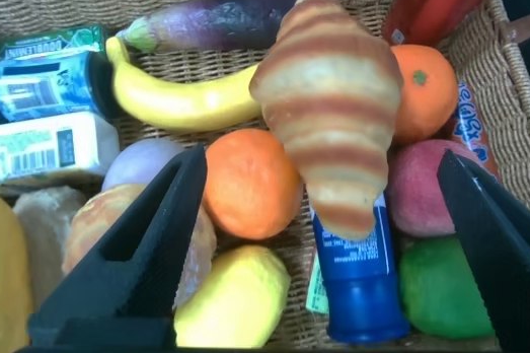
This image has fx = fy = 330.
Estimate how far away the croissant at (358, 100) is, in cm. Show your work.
Physical size ≈ 7.3 cm
Edges: (282, 143), (400, 77)
Size in the image = √((400 − 282)² + (143 − 77)²) = 135 px
Distance from the camera = focal length × physical size / size in the image = 330 × 7.3 / 135 = 17.8 cm
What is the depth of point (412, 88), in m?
0.23
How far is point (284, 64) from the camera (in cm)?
16.8
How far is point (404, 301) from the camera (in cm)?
20.5
